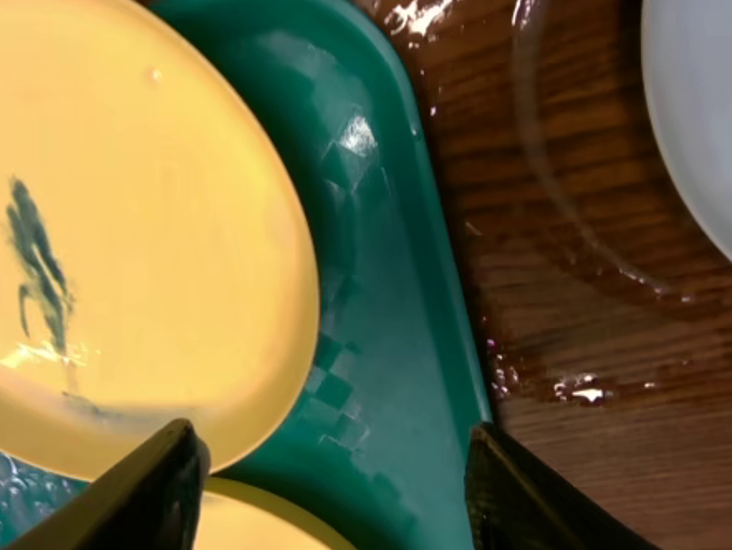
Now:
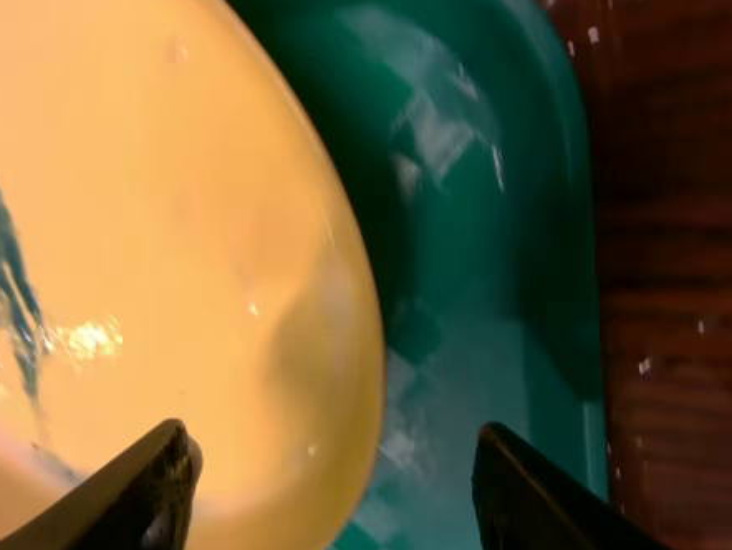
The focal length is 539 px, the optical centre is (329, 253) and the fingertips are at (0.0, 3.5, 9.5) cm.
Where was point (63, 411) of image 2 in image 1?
[89, 359]
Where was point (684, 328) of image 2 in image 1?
[505, 215]
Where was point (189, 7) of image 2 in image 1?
[148, 36]
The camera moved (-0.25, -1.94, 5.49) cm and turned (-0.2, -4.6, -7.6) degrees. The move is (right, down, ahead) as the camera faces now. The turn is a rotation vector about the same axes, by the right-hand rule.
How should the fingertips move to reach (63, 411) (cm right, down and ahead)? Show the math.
In image 1: (89, 359)
Lens distortion: small
With the camera's turn undone = (89, 359) rotated by (0.2, 4.6, 7.6) degrees = (128, 325)
Parallax in y = 325 - 411 = -86 px
Pixels from centre = 325 - 253 = 72 px
Depth = (focal length * move down - pixels from centre * move ahead) / parallax = (539 * (-1.94) - 72 * 5.49) / (-86) = (-1045.66 - 395.28) / (-86) = -1440.94 / (-86) = 16.8 cm
Right of the camera = (x - centre x) * depth / focal length = (63 - 329) * 16.8 / 539 = -8.3 cm
Down from the camera = (y - centre y) * depth / focal length = (411 - 253) * 16.8 / 539 = 4.9 cm
From the fingertips = (right, down, depth) - fingertips = (-8.3, 4.9, 16.8) - (0.0, 3.5, 9.5) = (-8.3, 1.4, 7.3) cm
Would the fingertips close on that exact spot? no
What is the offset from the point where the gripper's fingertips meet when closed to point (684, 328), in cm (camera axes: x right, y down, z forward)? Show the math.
In image 1: (505, 215)
Lens distortion: small
With the camera's turn undone = (505, 215) rotated by (0.2, 4.6, 7.6) degrees = (558, 239)
Parallax in x = 558 - 684 = -126 px
Pixels from centre = 558 - 329 = 229 px
Depth = (focal length * move right - pixels from centre * move ahead) / parallax = (539 * (-0.25) - 229 * 5.49) / (-126) = (-134.75 - 1257.21) / (-126) = -1391.96 / (-126) = 11.0 cm
Right of the camera = (x - centre x) * depth / focal length = (684 - 329) * 11.0 / 539 = 7.2 cm
Down from the camera = (y - centre y) * depth / focal length = (328 - 253) * 11.0 / 539 = 1.5 cm
From the fingertips = (right, down, depth) - fingertips = (7.2, 1.5, 11.0) - (0.0, 3.5, 9.5) = (7.2, -2.0, 1.5) cm
Would the fingertips close on that exact spot? no
